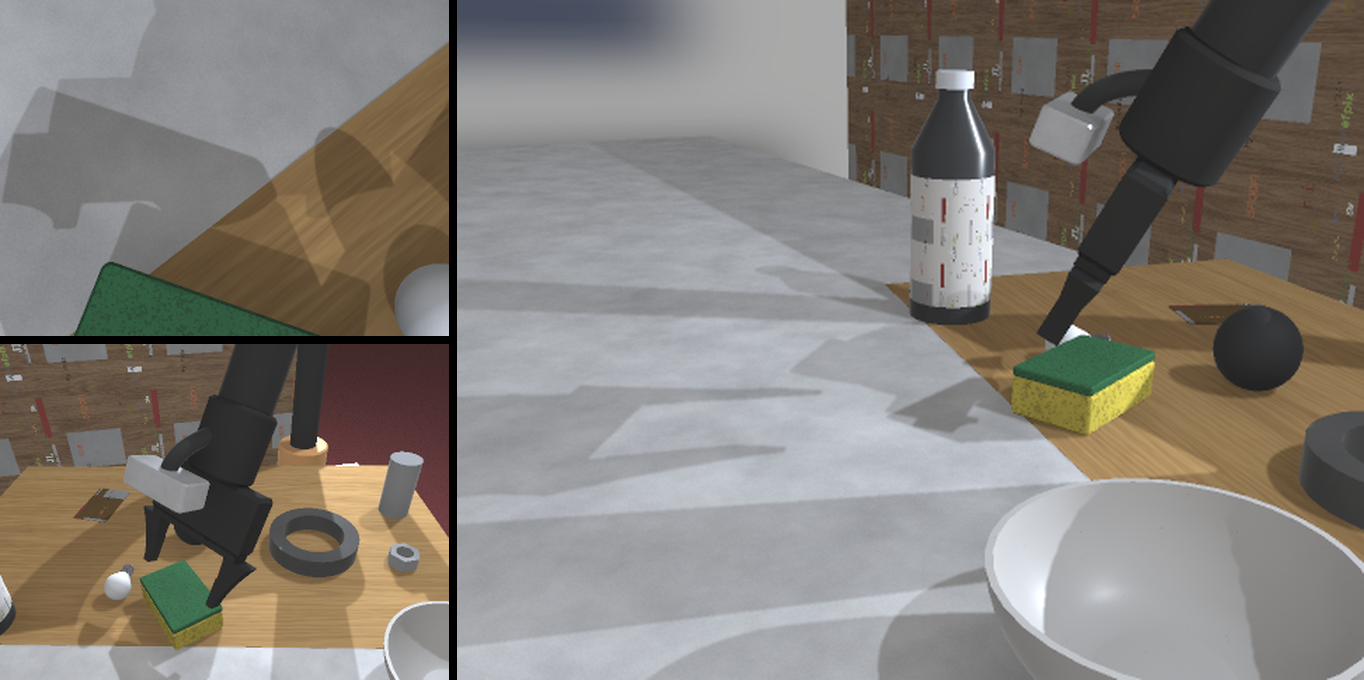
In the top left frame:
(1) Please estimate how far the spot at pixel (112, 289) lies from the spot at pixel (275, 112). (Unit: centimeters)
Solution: 9.6 cm
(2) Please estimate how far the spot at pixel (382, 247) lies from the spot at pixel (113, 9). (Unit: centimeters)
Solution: 14.2 cm
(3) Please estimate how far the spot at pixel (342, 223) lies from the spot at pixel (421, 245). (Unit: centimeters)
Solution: 2.9 cm
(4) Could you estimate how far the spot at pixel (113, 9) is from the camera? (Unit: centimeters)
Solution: 19.3 cm
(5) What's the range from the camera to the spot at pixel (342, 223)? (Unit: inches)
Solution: 6.8 in
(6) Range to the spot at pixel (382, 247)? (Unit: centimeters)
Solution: 17.2 cm
